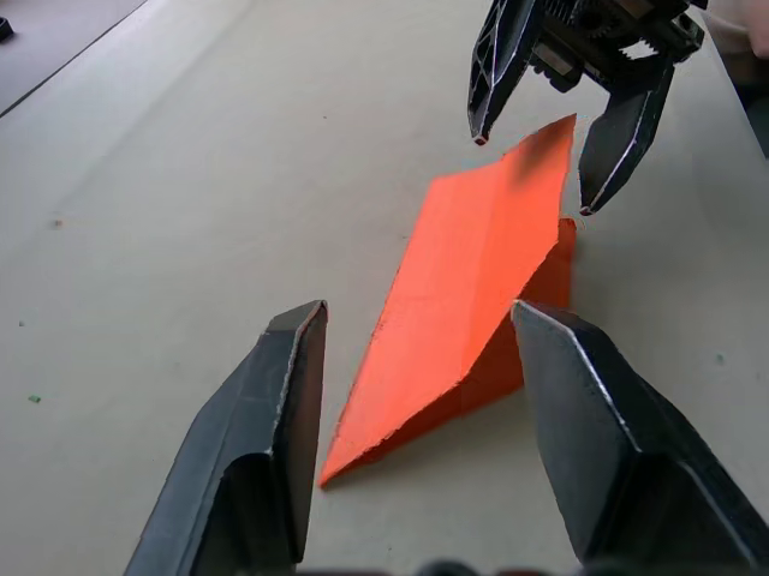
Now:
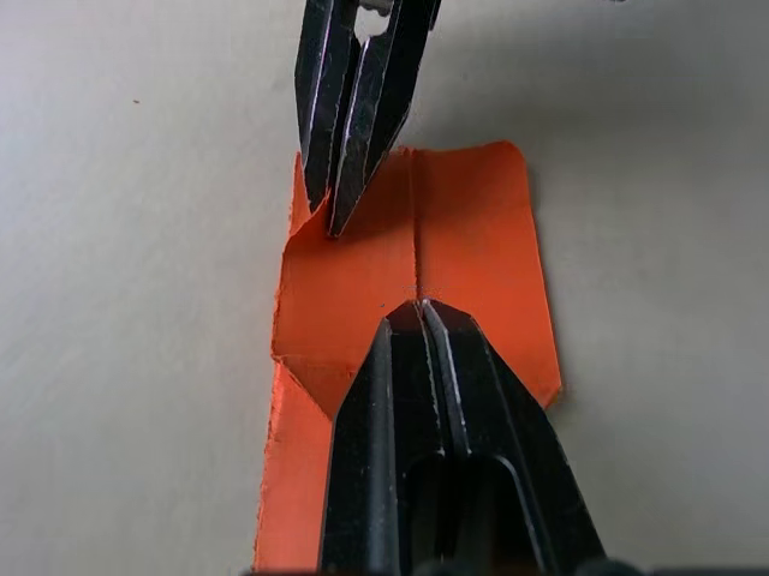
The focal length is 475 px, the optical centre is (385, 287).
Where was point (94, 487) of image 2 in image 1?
[262, 327]
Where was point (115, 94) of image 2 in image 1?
[315, 113]
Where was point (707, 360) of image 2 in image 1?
[665, 378]
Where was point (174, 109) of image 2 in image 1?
[352, 134]
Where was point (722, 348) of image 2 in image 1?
[677, 375]
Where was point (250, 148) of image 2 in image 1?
[397, 171]
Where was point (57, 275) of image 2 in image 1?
[258, 205]
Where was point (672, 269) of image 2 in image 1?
[656, 321]
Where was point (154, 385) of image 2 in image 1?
[310, 284]
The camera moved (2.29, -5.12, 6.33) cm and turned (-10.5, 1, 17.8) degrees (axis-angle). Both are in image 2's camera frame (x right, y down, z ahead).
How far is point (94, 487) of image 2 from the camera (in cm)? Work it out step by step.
Same point in image 1: (262, 327)
Lens distortion: small
Corrected for the turn = (262, 327) rotated by (10.5, -1, -17.8) degrees = (259, 278)
Shift in y = 278 - 487 = -209 px
Pixels from centre = 278 - 287 = -9 px
Depth = (focal length * move down - pixels from centre * move ahead) / shift = (475 * (-5.12) - (-9) * 6.33) / (-209) = (-2432 - (-56.97)) / (-209) = -2375.03 / (-209) = 11.4 cm
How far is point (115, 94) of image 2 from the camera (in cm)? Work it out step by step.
Same point in image 1: (315, 113)
Lens distortion: small
Corrected for the turn = (315, 113) rotated by (10.5, -1, -17.8) degrees = (232, 42)
Shift in x = 232 - 115 = 117 px
Pixels from centre = 232 - 385 = -153 px
Depth = (focal length * move right - pixels from centre * move ahead) / shift = (475 * 2.29 - (-153) * 6.33) / 117 = (1087.75 - (-968.49)) / 117 = 2056.24 / 117 = 17.6 cm
